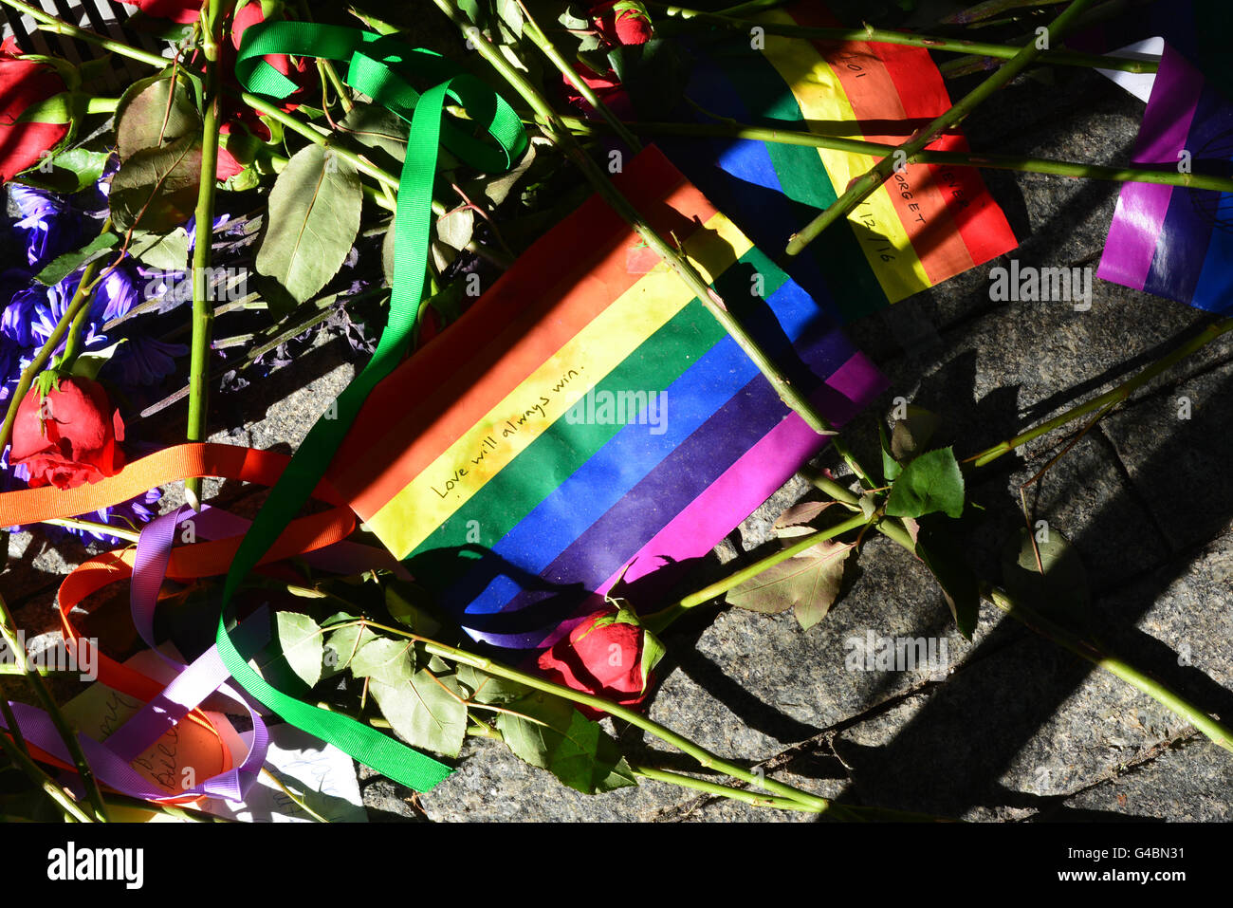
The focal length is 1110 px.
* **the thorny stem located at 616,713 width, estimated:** 5 millimeters
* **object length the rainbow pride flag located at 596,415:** 226 millimeters
